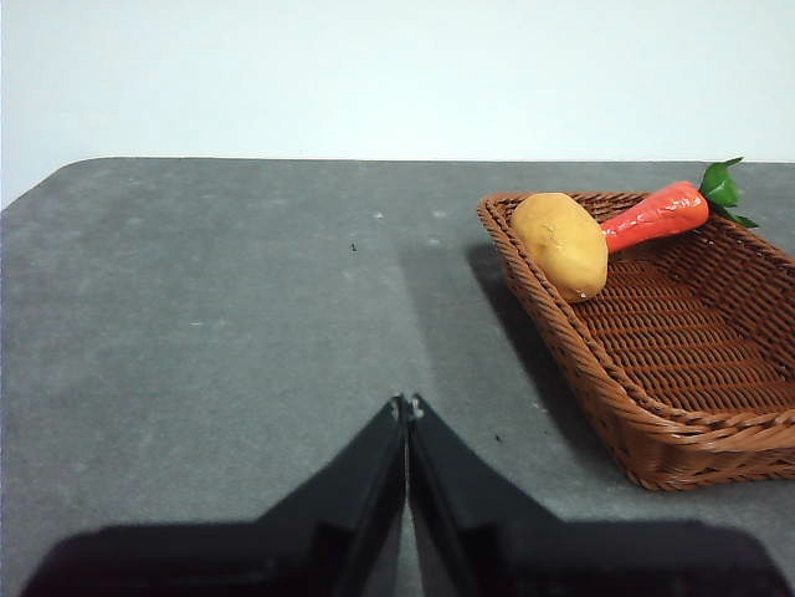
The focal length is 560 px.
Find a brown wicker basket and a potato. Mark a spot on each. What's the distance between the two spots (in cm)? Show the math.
Brown wicker basket: at (675, 360), depth ≈ 36.0 cm
Potato: at (562, 236), depth ≈ 38.5 cm
Gap across the image ≈ 10.4 cm
Depth gap = 38.5 - 36.0 = 2.5 cm
Straight-line distance = √(gap across the image² + depth gap²) = √(10.4² + 2.5²) = 10.7 cm
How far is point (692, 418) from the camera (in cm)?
23.0
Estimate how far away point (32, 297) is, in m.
0.407
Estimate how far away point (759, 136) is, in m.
0.810
